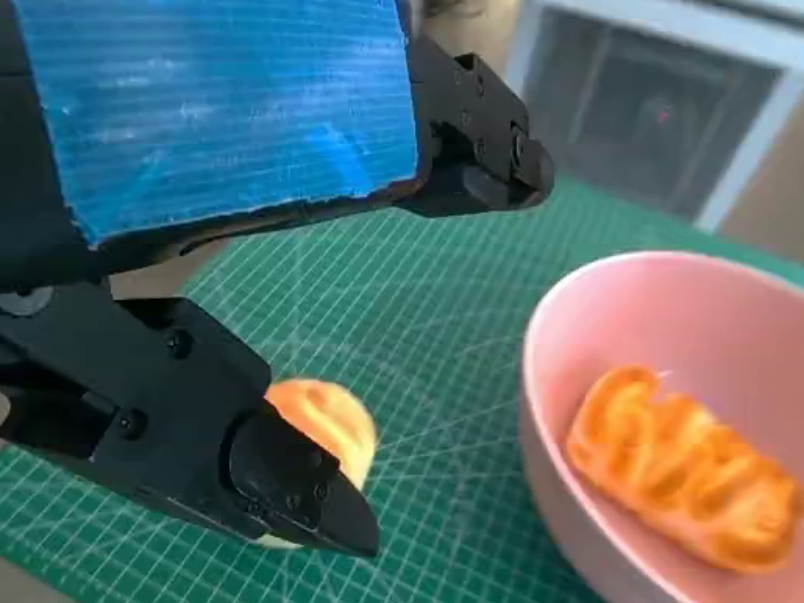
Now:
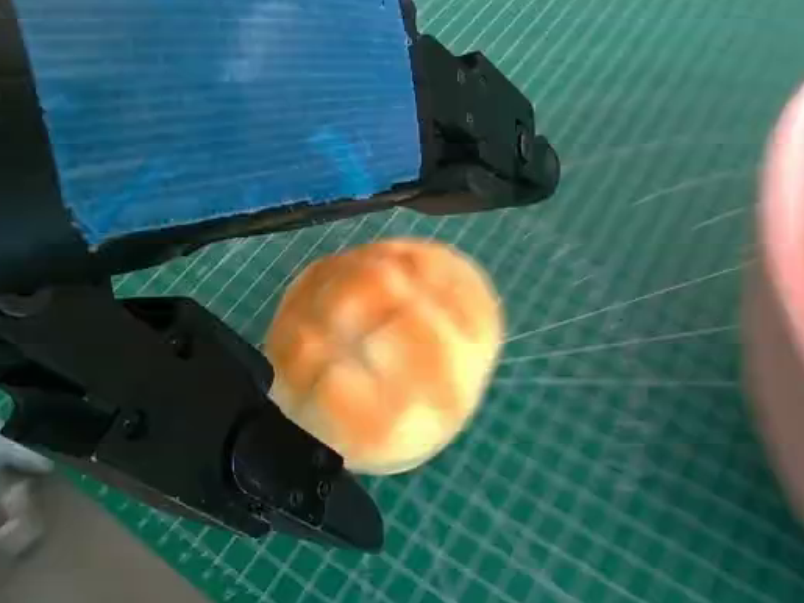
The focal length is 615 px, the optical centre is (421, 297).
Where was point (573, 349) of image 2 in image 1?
[419, 454]
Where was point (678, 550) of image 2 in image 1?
[491, 582]
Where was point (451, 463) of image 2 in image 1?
hidden
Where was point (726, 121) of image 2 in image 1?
[512, 300]
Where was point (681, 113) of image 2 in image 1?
[484, 294]
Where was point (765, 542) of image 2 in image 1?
[542, 572]
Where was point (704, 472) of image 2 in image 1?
[505, 531]
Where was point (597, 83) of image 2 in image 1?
[429, 270]
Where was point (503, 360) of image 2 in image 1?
[374, 462]
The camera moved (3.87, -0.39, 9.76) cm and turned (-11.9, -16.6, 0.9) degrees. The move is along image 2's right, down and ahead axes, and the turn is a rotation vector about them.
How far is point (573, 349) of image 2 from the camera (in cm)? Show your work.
In image 1: (419, 454)
Lens distortion: small
Without the rotation = (419, 454) rotated by (11.9, 16.6, -0.9) degrees = (602, 324)
Disparity in x = 602 − 573 = 29 px
Pixels from centre = 602 − 421 = 181 px
Depth = (focal length × move right − pixels from centre × move ahead) ÷ disparity = (615 × 3.87 − 181 × 9.76) ÷ 29 = (2380.05 − 1766.56) ÷ 29 = 613.49 ÷ 29 = 21.2 cm
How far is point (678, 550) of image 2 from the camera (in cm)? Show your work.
In image 1: (491, 582)
Lens distortion: small
Without the rotation = (491, 582) rotated by (11.9, 16.6, -0.9) degrees = (675, 451)
Disparity in y = 451 − 550 = -99 px
Pixels from centre = 451 − 297 = 154 px
Depth = (focal length × move down − pixels from centre × move ahead) ÷ disparity = (615 × (-0.39) − 154 × 9.76) ÷ (-99) = (-239.85 − 1503.04) ÷ (-99) = -1742.89 ÷ (-99) = 17.6 cm
